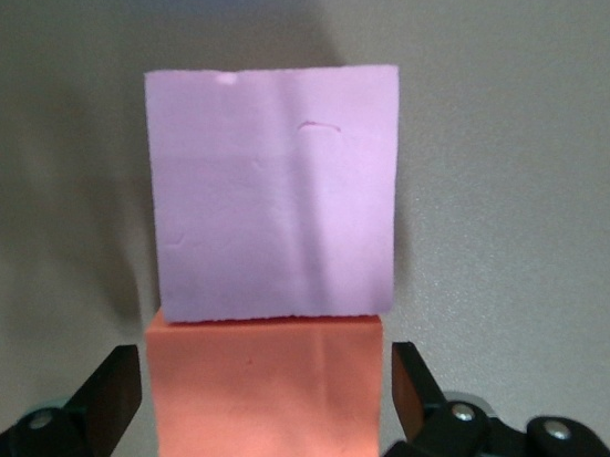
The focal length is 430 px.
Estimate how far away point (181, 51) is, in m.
0.157
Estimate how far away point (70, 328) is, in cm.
17.6
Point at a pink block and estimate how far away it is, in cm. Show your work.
Position in the image: (274, 163)
Opposite edges: (271, 71), (278, 316)
Size in pixels = sqrt((278 - 271)**2 + (316 - 71)**2) = 245 px
Actual size ~ 6.0 cm
Distance = focal length * actual size / size in pixels = 430 * 6.0 / 245 = 10.5 cm
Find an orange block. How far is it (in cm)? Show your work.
Position in the image: (266, 387)
Opposite edges: (152, 384), (380, 384)
Size in pixels = 380 - 152 = 228 px
Actual size ~ 6.0 cm
Distance = focal length * actual size / size in pixels = 430 * 6.0 / 228 = 11.3 cm
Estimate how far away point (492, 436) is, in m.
0.098
